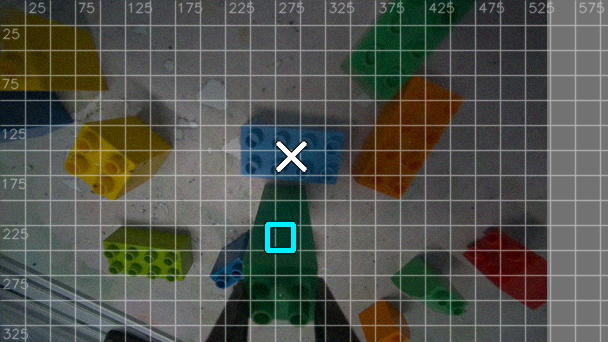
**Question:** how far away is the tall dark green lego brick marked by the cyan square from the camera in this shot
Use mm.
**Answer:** 95 mm

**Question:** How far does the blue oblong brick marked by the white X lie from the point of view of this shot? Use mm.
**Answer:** 122 mm

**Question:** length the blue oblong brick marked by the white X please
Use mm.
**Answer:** 64 mm

